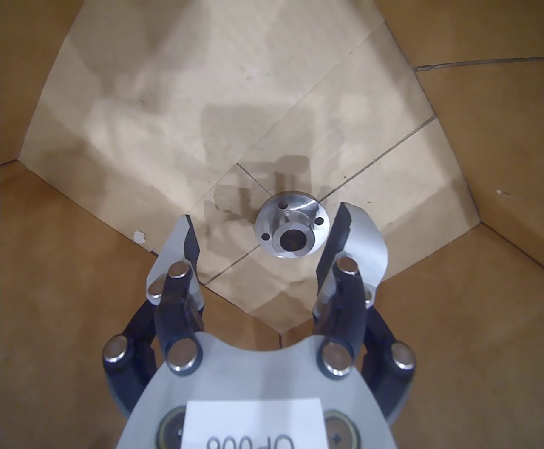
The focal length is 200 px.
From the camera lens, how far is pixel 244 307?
0.210m

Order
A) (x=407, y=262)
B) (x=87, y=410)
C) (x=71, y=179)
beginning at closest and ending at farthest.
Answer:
1. (x=87, y=410)
2. (x=71, y=179)
3. (x=407, y=262)

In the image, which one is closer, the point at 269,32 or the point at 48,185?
the point at 269,32

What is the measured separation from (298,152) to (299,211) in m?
0.040

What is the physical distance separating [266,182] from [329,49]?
0.268 ft

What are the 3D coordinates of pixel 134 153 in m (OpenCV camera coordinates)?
(-0.084, -0.041, 0.131)

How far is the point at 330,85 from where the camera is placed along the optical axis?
11.0cm

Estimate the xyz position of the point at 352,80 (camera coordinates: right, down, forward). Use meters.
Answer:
(0.049, -0.075, 0.108)

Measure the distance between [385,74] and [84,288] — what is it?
0.716ft

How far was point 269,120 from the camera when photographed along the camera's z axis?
0.120 meters

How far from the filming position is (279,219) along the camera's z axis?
14.4 centimetres

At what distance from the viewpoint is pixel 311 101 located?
115 millimetres

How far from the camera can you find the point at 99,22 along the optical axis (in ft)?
0.308

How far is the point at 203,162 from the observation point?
134 millimetres

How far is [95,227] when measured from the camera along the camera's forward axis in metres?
0.151

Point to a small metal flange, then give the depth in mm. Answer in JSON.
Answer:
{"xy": [291, 230], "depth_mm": 137}

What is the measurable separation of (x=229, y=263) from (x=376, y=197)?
0.130 meters

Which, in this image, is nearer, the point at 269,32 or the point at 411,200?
the point at 269,32
